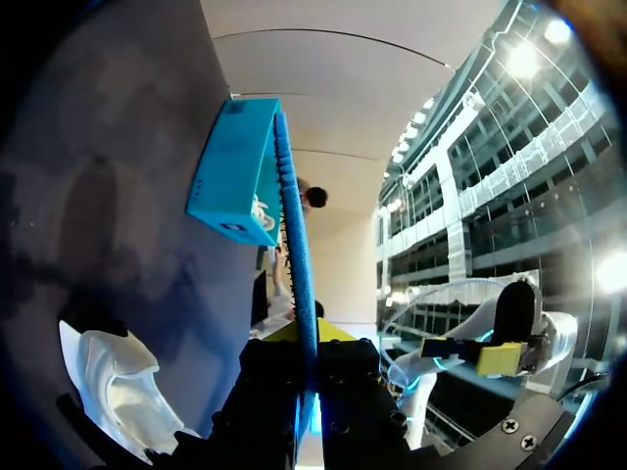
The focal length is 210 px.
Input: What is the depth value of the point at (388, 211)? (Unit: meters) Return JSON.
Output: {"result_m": 7.964}
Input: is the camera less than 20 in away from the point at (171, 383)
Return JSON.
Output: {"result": true}
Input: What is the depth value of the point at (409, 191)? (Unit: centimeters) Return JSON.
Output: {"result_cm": 728.5}
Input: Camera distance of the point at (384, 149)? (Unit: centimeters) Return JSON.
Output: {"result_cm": 212.3}
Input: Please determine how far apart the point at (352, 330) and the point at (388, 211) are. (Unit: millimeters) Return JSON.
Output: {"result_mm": 6725}
